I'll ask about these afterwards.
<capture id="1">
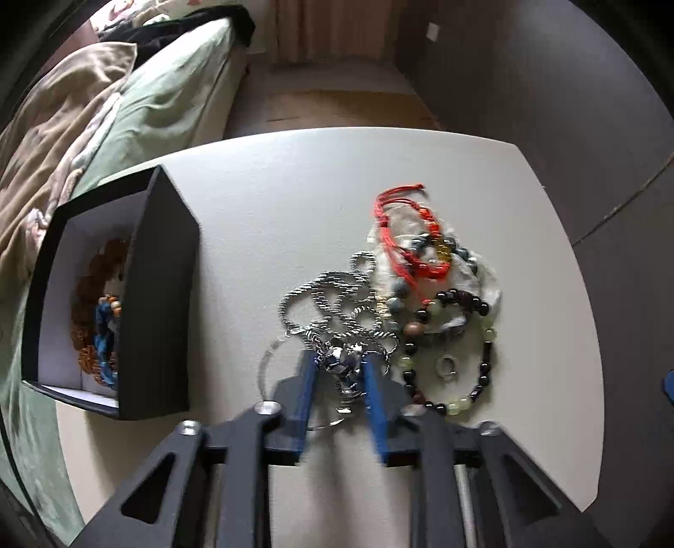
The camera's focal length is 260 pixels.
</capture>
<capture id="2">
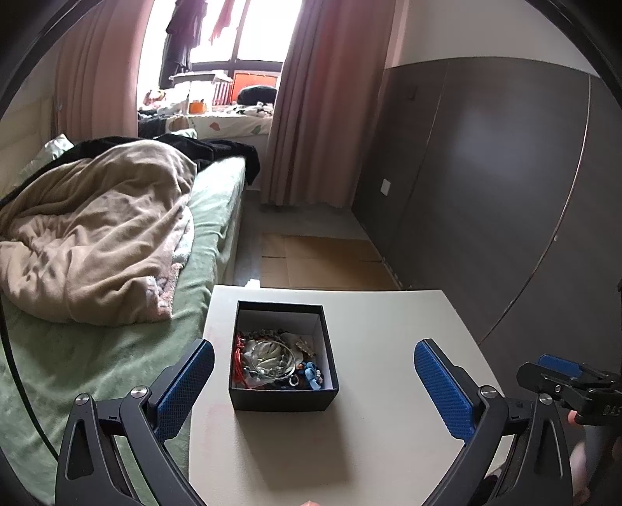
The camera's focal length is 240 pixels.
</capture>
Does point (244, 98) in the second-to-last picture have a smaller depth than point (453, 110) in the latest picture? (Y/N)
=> N
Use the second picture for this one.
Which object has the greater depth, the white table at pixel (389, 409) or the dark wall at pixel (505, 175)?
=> the dark wall
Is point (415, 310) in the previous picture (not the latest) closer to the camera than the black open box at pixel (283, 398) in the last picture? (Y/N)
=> Y
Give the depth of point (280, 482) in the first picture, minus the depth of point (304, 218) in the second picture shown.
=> -58.8 inches
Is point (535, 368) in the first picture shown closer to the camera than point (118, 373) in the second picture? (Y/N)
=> Y
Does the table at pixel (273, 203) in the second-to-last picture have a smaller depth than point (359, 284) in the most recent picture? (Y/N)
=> Y
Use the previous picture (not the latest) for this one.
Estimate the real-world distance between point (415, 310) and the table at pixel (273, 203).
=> 4.2 inches
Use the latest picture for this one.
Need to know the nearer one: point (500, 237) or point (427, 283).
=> point (500, 237)
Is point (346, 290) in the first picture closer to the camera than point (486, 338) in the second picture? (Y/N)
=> Y
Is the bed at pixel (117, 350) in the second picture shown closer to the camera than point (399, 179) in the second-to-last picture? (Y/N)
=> N
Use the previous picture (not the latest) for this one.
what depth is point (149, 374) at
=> 3.3 inches
